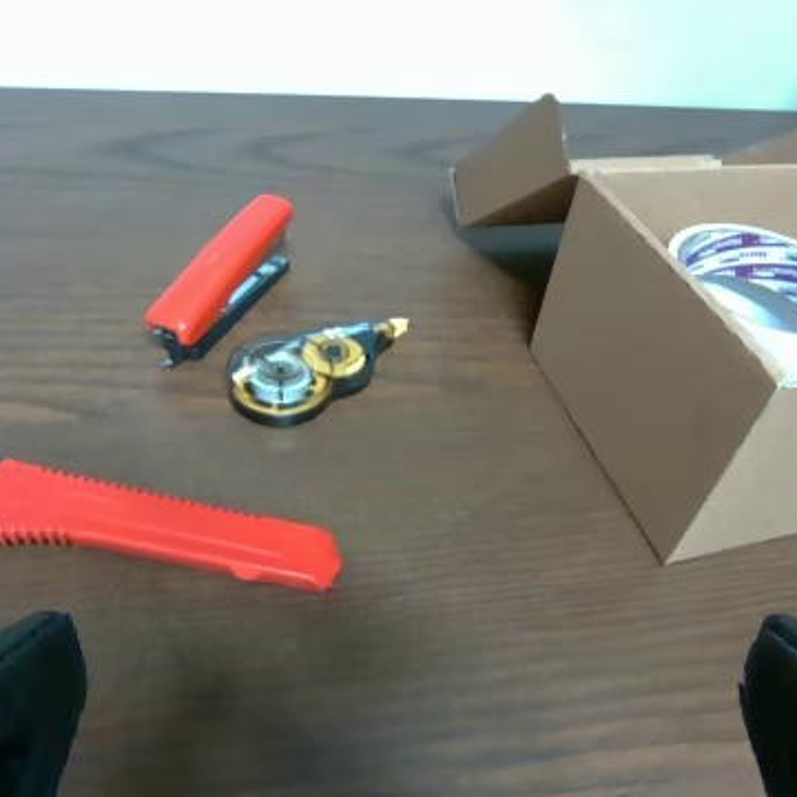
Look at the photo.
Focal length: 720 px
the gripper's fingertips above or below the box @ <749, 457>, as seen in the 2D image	below
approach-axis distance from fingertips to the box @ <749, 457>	137 mm
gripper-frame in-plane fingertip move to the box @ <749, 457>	115 mm to the right / 51 mm down
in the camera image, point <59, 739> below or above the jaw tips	below
